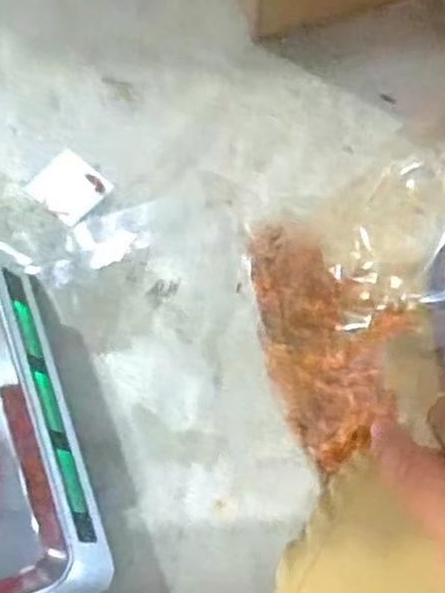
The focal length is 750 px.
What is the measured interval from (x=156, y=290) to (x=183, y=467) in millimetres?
175

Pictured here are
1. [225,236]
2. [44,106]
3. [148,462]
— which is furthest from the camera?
[44,106]

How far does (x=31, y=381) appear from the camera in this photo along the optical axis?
64.1 centimetres

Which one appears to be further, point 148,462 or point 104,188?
point 104,188

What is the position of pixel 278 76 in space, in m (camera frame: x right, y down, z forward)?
(0.062, -0.238, 0.830)

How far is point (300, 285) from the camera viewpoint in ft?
2.25

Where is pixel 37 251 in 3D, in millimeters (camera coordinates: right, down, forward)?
(-182, -44, 762)

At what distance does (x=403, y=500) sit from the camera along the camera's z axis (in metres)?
0.24

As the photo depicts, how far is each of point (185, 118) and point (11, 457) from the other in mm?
406

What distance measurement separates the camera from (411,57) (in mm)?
811

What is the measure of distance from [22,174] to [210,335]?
27.2 centimetres

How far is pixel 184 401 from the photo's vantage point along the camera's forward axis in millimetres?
700

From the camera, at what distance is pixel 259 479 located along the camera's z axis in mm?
668

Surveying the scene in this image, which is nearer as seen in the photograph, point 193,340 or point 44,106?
point 193,340

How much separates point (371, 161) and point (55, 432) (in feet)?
1.37

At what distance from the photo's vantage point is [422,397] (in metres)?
0.67

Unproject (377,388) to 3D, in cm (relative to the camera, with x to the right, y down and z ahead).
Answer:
(14.0, 8.3, 66.9)

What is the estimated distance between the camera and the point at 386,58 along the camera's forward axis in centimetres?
81.2

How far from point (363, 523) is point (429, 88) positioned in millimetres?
651

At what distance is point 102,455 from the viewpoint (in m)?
0.68

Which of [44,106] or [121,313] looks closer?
[121,313]

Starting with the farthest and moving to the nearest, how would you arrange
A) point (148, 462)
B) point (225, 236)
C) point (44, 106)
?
point (44, 106), point (225, 236), point (148, 462)

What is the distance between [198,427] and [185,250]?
0.18m
